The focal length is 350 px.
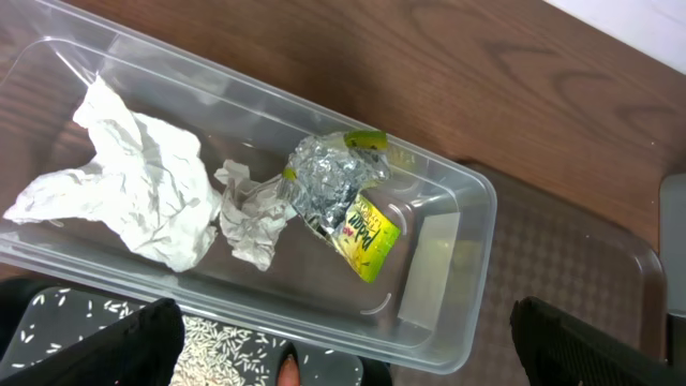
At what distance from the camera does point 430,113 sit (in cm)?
35.7

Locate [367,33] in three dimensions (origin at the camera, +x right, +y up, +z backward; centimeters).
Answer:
(2.2, 16.2, -35.3)

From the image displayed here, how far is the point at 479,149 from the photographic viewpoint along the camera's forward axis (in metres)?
0.366

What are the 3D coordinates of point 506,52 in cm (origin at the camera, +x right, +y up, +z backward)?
(18.7, 16.4, -40.2)

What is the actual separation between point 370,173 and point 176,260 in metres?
0.153

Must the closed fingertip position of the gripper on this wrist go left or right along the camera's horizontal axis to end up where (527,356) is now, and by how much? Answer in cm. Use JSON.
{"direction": "right", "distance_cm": 4.7}

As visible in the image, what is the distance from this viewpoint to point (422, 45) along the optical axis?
370 millimetres

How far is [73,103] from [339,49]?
0.226 metres

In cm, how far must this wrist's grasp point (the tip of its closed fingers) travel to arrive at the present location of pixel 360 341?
12.8

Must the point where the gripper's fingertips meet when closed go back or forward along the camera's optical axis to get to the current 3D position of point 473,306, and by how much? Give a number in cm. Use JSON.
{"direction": "forward", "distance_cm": 12.5}

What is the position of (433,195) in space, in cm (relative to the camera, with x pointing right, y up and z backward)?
(7.1, -0.2, -28.3)

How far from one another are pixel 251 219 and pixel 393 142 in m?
0.113

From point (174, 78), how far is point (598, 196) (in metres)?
0.451

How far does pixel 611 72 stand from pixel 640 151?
0.109 meters

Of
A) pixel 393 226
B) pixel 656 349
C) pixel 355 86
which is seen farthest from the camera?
pixel 656 349

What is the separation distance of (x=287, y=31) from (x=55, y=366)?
325 millimetres

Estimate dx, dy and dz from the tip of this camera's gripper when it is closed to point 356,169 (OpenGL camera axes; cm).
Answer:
(0.8, 4.9, -13.1)

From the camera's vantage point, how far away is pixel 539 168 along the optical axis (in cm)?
38.4

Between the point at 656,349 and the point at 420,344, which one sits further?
the point at 656,349

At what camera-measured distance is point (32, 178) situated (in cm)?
24.6

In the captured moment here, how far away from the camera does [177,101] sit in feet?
0.830

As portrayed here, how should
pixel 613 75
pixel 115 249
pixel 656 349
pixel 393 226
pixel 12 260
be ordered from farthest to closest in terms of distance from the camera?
pixel 613 75 → pixel 656 349 → pixel 393 226 → pixel 115 249 → pixel 12 260

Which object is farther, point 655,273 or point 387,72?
point 655,273

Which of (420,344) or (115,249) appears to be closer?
(420,344)

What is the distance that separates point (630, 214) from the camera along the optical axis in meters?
0.412

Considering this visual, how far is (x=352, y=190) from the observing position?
0.236 meters

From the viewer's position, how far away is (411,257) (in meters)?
0.316
